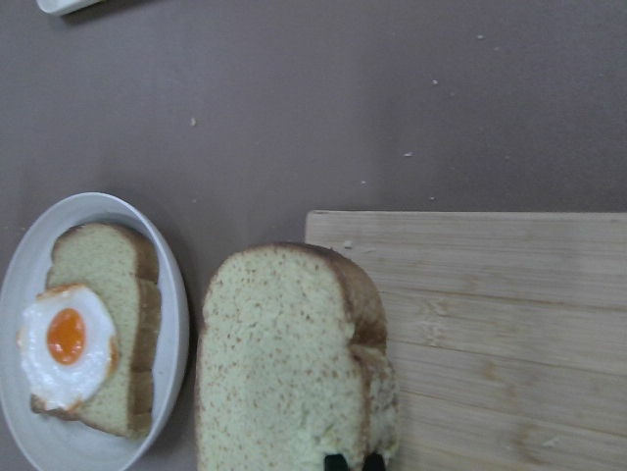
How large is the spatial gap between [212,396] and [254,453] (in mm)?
29

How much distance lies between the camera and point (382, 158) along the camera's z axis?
0.254 meters

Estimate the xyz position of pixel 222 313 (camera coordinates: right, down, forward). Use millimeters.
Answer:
(-37, 32, 181)

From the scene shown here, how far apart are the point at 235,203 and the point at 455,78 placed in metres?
0.153

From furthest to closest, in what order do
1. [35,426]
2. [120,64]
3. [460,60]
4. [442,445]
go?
[120,64]
[35,426]
[460,60]
[442,445]

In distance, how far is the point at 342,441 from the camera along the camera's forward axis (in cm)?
14.2

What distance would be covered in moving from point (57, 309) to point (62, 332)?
17mm

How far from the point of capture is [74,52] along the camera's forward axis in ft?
1.343

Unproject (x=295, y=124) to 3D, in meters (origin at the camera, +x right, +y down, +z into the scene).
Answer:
(-0.012, -0.069, 0.285)

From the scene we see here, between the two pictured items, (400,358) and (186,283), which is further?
(186,283)

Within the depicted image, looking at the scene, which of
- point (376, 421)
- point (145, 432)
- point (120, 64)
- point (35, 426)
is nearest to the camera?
point (376, 421)

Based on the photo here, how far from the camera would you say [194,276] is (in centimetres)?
30.9

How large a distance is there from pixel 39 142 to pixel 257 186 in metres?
0.257

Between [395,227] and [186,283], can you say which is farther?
[186,283]

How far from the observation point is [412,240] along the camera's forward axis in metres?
0.221

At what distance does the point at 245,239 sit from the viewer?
0.960ft

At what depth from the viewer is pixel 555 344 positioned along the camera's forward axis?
0.187 m

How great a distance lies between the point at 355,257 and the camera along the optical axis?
0.235m

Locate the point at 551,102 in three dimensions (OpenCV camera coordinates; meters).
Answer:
(0.113, -0.063, 0.216)

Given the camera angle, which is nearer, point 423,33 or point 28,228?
point 423,33

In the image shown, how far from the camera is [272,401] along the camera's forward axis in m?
0.162

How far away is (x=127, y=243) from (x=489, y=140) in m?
0.238

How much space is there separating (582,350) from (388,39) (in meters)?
0.189
